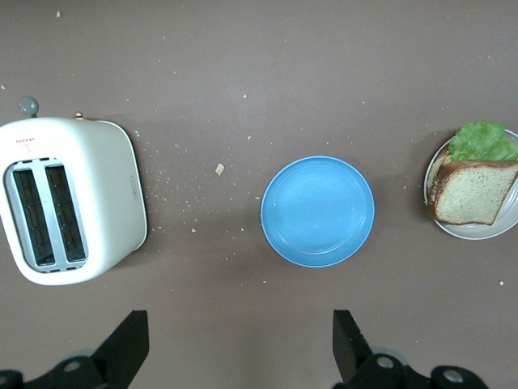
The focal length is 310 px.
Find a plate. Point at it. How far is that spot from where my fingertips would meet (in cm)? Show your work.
Where the fingertips would meet: at (241, 316), depth ≈ 16.4 cm
Plate: at (317, 207), depth ≈ 56.2 cm
Ahead = object depth - fingertip depth = 56.2 - 16.4 = 39.8 cm
Right of the fingertips ≈ 11.1 cm
Down from the fingertips ≈ -4.6 cm
Straight-line distance = sqrt(ahead^2 + right^2 + down^2) = sqrt(39.8^2 + 11.1^2 + (-4.6)^2) = 41.6 cm
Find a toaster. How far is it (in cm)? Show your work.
Location: (73, 211)
Opposite edges: (60, 117), (81, 281)
Span in the image = sqrt((81 - 60)^2 + (281 - 117)^2) = 165 px
Physical span ≈ 21.4 cm
Distance = focal length * physical span / span in the image = 310 * 21.4 / 165 = 40.2 cm
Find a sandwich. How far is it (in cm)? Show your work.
Location: (473, 173)
Opposite edges: (448, 223), (499, 122)
Span in the image = sqrt((499 - 448)^2 + (223 - 122)^2) = 113 px
Physical span ≈ 18.3 cm
Distance = focal length * physical span / span in the image = 310 * 18.3 / 113 = 50.2 cm
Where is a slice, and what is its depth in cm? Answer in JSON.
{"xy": [468, 190], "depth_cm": 49.8}
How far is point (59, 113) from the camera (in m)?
0.534
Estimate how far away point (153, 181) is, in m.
0.556
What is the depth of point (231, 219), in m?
0.570
